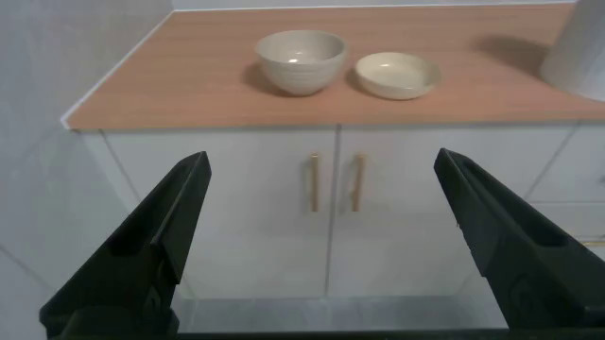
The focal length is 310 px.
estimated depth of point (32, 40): 38.4 cm
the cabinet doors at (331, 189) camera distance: 56.1 cm
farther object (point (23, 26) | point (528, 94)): point (528, 94)
